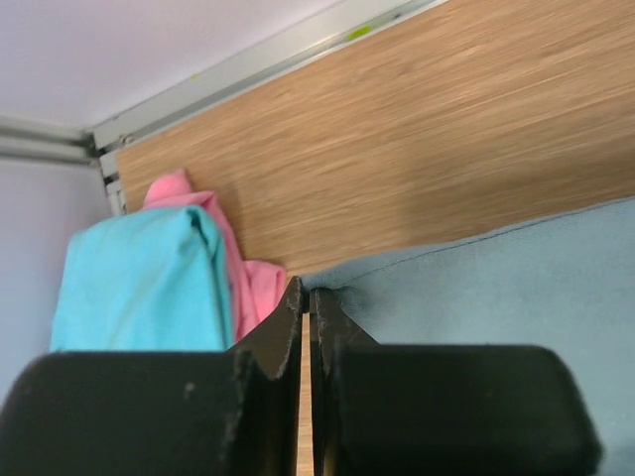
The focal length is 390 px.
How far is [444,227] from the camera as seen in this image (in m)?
0.253

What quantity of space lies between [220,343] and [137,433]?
24.0 centimetres

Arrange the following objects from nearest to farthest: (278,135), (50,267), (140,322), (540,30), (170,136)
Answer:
(540,30)
(140,322)
(278,135)
(170,136)
(50,267)

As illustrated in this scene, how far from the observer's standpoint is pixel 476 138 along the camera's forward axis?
24.0cm

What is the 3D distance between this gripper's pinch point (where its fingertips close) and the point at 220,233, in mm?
133

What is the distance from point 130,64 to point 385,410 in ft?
1.102

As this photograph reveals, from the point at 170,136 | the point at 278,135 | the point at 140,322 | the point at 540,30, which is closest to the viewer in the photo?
the point at 540,30

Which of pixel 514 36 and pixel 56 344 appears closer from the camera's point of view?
pixel 514 36

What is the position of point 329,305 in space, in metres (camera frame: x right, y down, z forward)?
(0.003, 0.019, 0.114)

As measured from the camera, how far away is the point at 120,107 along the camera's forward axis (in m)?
0.363

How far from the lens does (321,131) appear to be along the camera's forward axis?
28.0 centimetres

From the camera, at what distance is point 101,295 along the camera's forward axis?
1.020ft

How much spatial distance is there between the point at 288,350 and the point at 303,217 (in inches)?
8.40

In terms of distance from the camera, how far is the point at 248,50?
1.013ft

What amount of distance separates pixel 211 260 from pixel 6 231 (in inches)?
8.40

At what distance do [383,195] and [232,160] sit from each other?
0.126 metres

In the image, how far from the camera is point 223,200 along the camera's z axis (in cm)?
31.7

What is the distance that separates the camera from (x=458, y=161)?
0.246 meters

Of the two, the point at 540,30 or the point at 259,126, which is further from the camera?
the point at 259,126

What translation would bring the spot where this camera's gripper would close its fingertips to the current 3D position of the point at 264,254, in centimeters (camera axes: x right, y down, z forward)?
(-3.9, -0.7, 15.7)

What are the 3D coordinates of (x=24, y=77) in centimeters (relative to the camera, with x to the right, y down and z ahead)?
(-21.3, -11.8, 27.9)

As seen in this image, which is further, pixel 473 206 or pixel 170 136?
pixel 170 136

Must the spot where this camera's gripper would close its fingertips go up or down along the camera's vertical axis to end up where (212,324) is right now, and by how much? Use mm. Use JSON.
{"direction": "down", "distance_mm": 38}

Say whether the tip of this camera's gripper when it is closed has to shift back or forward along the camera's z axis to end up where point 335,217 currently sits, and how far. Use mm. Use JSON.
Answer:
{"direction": "forward", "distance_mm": 131}

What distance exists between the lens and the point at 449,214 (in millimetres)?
250

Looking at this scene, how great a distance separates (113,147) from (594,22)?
15.62 inches

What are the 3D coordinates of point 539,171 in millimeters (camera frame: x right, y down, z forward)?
(131, -41, 229)
